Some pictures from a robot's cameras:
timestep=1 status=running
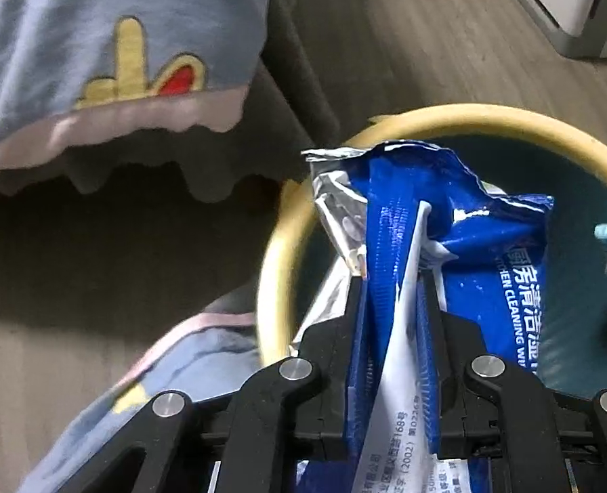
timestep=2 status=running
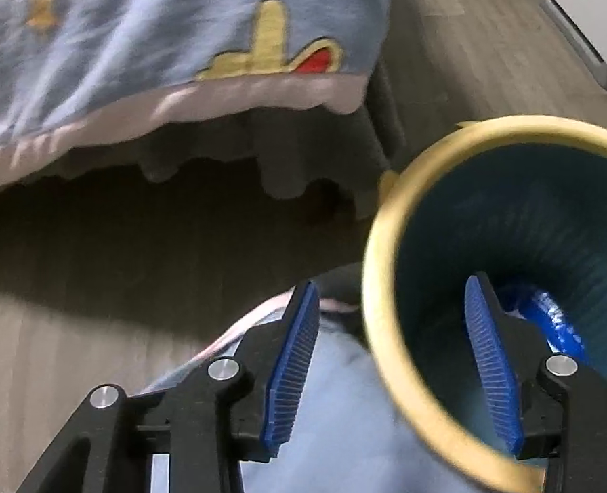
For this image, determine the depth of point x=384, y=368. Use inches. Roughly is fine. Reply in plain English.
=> Around 8 in.
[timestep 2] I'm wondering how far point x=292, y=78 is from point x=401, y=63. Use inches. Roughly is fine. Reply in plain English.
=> Straight line: 24 in.
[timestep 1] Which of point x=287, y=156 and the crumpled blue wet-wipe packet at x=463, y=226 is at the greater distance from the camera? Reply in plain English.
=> Point x=287, y=156 is more distant.
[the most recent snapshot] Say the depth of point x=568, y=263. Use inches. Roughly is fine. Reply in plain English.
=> Roughly 14 in.
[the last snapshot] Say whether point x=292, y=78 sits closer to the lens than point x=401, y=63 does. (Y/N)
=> Y
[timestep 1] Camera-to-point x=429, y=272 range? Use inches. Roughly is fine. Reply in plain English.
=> Depth: 5 in.
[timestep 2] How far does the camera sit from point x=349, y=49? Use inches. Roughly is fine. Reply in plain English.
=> I'd say 7 in.
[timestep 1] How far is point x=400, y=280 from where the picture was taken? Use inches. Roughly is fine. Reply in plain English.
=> Point x=400, y=280 sits about 5 in away.
